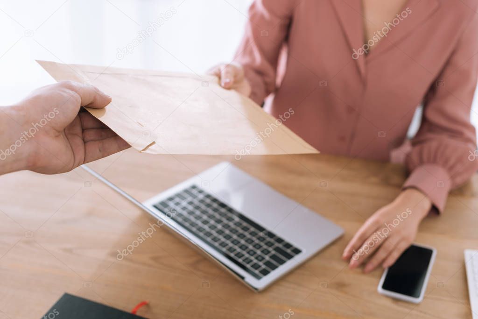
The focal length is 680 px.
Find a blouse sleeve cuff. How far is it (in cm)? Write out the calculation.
Position in the image: (431, 183)
Edge pixels: (415, 168), (446, 198)
Span in pixels = √((446 − 415)² + (198 − 168)²) = 43 px
Physical span ≈ 7.4 cm
Depth = focal length × physical span ÷ span in pixels = 680 × 7.4 ÷ 43 = 117.0 cm
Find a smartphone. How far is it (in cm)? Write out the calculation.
Position in the image: (409, 274)
Edge pixels: (390, 296), (431, 247)
Span in pixels = √((431 − 390)² + (296 − 247)²) = 64 px
Physical span ≈ 9.5 cm
Depth = focal length × physical span ÷ span in pixels = 680 × 9.5 ÷ 64 = 100.9 cm
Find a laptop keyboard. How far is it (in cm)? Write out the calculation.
Position in the image: (228, 231)
Edge pixels: (168, 198), (284, 262)
Span in pixels = √((284 − 168)² + (262 − 198)²) = 132 px
Physical span ≈ 20.8 cm
Depth = focal length × physical span ÷ span in pixels = 680 × 20.8 ÷ 132 = 107.2 cm
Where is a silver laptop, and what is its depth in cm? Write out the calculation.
Position in the image: (243, 223)
Edge pixels: (157, 195), (319, 250)
Span in pixels = √((319 − 157)² + (250 − 195)²) = 171 px
Physical span ≈ 27.3 cm
Depth = focal length × physical span ÷ span in pixels = 680 × 27.3 ÷ 171 = 108.6 cm
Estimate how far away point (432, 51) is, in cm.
125.0
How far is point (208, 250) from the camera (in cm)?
102.2
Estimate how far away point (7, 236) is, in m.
1.047
